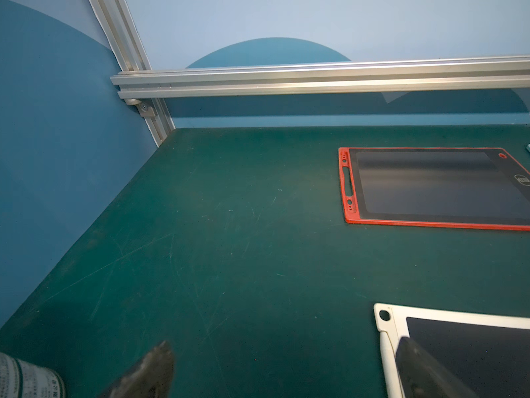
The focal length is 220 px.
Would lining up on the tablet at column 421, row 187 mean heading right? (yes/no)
yes
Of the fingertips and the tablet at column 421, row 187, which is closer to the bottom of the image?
the fingertips
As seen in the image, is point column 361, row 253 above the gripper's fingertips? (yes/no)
yes
